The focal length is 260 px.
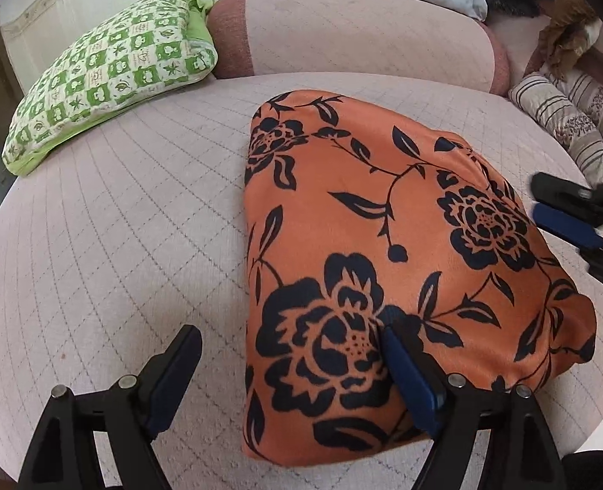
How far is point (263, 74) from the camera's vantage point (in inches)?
18.38

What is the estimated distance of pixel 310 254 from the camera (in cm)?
11.6

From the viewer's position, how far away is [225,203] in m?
0.222

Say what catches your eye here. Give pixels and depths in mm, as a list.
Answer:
- quilted bed (120, 237): 201 mm
- orange floral garment (393, 271): 118 mm

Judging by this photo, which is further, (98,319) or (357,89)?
(357,89)

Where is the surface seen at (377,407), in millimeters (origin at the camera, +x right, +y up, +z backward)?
(29, -59, -80)

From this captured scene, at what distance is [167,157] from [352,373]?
0.297 m

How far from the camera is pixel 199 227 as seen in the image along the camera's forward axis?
0.679 ft

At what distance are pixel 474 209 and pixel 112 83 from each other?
20.92 inches

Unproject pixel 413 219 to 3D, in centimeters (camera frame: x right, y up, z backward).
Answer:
(6.2, 1.4, -13.7)

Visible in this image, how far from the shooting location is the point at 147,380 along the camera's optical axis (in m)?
0.066

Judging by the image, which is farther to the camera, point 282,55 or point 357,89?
point 282,55

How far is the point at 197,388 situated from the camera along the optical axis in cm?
13.1

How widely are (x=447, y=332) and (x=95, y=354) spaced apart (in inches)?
8.90

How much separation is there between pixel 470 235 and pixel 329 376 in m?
0.116

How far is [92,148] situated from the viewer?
318mm

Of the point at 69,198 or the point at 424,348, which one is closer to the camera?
the point at 424,348

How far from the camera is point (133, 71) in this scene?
1.001ft
